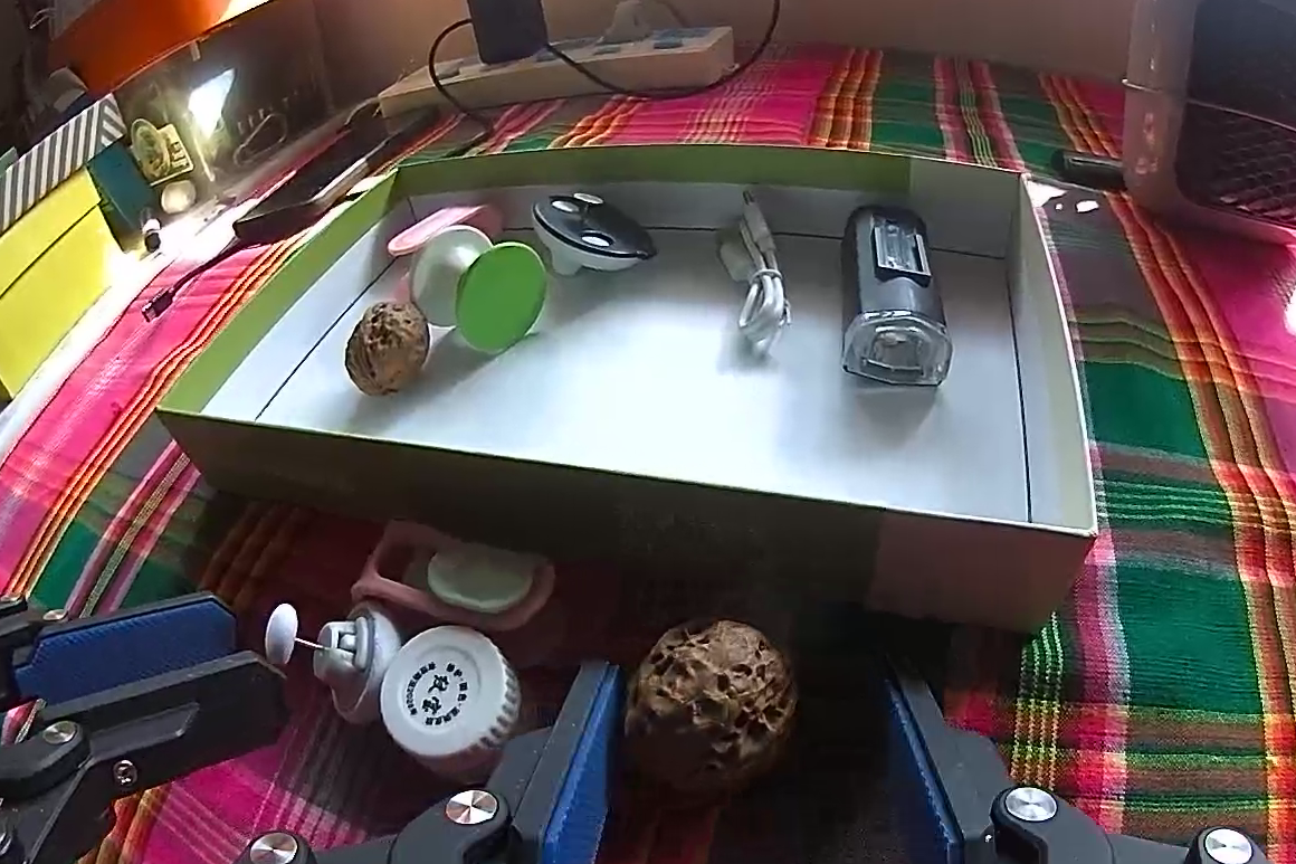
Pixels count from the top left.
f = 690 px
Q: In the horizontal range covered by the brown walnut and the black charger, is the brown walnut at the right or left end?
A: Right
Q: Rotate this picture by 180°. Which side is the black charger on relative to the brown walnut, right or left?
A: Right
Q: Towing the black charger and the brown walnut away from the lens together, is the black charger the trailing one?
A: No
